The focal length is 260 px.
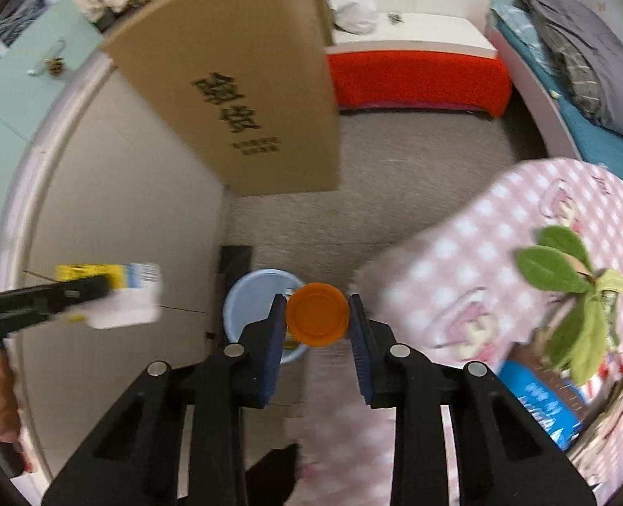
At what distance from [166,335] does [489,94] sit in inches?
57.46

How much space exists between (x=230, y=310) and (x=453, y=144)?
1.039 meters

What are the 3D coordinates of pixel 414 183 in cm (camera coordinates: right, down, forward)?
(38.9, -25.8, 90.0)

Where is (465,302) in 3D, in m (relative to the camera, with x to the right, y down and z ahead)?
(0.102, 0.034, 0.148)

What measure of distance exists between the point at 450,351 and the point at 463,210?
3.92 inches

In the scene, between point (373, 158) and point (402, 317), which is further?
point (373, 158)

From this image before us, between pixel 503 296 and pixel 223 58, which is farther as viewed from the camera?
pixel 223 58

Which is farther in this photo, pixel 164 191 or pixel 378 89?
pixel 378 89

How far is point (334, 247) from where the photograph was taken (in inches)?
35.70

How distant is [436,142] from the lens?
36.28 inches

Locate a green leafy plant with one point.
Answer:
(568, 281)

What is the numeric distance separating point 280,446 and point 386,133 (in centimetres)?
131.3

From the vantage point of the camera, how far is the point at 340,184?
0.966 metres

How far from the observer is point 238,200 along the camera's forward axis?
1050mm

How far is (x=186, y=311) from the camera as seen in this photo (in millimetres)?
761

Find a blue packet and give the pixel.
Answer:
[539, 403]

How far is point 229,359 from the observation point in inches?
3.02

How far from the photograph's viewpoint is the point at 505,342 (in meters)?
0.133

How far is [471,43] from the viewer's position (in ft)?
1.884
